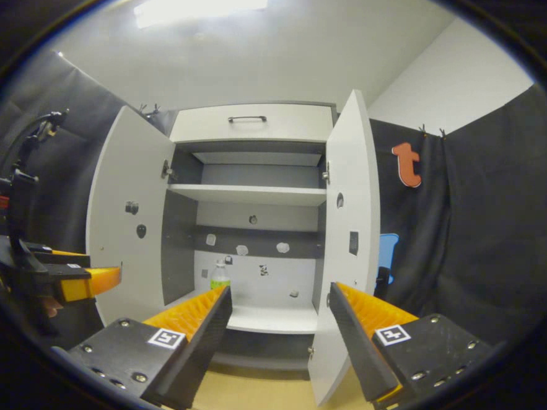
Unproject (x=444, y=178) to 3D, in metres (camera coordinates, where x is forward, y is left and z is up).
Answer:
(0.814, -0.976, 0.171)

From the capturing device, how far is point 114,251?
1.012ft

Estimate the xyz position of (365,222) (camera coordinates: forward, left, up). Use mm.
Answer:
(252, -126, -28)

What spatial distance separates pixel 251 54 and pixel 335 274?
7.129 ft

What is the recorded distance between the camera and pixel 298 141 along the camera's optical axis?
0.538m

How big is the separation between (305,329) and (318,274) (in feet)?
0.737

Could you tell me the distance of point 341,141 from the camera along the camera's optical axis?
0.378m

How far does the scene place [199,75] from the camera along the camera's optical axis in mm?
1639

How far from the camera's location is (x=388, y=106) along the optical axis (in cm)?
162.6

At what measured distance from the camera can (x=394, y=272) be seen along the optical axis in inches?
31.98

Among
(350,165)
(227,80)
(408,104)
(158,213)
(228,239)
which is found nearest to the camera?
(350,165)

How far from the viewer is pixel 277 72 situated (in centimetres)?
167.3

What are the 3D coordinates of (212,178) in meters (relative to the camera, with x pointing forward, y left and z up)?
(0.809, 0.261, 0.127)

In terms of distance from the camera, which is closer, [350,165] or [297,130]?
[350,165]

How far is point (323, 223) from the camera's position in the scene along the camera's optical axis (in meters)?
0.610

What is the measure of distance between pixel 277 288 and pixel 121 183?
68.6 cm

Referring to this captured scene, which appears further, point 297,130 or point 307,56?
point 307,56

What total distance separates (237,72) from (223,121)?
68.40 inches

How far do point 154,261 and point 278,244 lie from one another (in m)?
0.464

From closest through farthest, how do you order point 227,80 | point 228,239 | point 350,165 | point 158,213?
point 350,165
point 158,213
point 228,239
point 227,80

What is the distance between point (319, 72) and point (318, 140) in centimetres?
181.1

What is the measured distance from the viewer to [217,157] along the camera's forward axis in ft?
2.335

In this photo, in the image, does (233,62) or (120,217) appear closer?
(120,217)
